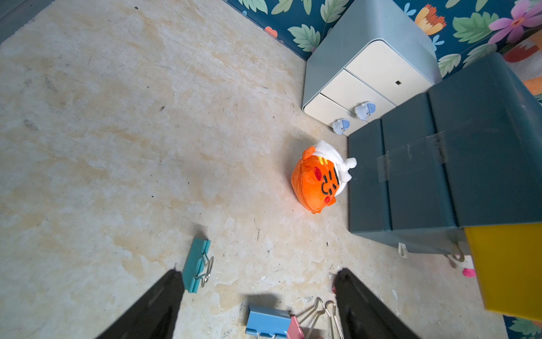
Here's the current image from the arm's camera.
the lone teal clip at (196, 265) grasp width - 1.3 inches
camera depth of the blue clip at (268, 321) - 8.8 inches
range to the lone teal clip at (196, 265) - 8.4 inches
